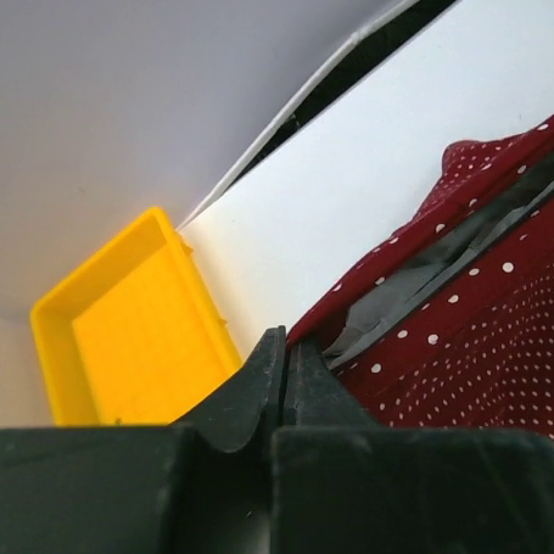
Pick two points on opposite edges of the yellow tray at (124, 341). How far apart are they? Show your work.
True size ≈ 25.2 cm
Edges: (46, 393), (204, 285)
Size in pixels = √((204 - 46)² + (393 - 285)²) = 191 px
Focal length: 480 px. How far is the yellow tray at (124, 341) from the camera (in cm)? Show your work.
Distance = focal length · true size / size in pixels = 480 · 25.2 / 191 = 63.3 cm
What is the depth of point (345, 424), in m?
0.08
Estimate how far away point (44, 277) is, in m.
0.67
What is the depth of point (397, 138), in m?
0.59
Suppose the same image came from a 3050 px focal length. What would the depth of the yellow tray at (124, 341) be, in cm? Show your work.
Distance = focal length · true size / size in pixels = 3050 · 25.2 / 191 = 402.4 cm
